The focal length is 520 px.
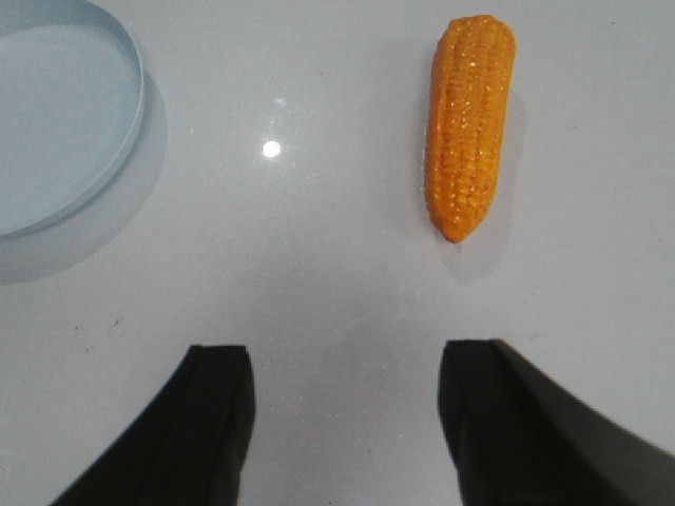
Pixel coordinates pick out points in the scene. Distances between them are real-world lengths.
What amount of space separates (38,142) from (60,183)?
0.04m

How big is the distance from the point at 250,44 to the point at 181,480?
335 millimetres

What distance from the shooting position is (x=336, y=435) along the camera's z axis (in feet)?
0.87

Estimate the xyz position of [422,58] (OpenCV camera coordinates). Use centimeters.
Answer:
(5.8, -12.0, 34.4)

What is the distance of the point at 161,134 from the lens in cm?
33.9

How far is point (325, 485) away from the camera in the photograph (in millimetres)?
256

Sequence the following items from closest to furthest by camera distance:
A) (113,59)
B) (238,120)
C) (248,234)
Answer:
(248,234)
(238,120)
(113,59)

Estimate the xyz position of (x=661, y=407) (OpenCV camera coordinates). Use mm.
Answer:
(161, 82, 256)

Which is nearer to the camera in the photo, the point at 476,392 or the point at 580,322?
the point at 476,392

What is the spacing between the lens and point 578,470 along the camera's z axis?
7.2 centimetres

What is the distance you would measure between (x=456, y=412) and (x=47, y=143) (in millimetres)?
336

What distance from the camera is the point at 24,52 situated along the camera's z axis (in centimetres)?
37.3

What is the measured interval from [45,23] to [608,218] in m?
0.40

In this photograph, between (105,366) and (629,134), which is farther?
(629,134)

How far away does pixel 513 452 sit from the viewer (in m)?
0.08

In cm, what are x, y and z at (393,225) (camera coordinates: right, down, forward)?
(3.5, -0.9, 30.3)

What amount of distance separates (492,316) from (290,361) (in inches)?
4.36

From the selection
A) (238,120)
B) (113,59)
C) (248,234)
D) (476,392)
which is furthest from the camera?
(113,59)

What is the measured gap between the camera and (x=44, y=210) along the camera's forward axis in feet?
1.07

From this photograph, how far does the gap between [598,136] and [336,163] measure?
0.515 ft

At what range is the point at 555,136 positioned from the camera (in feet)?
1.03

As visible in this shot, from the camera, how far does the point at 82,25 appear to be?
37.8 centimetres
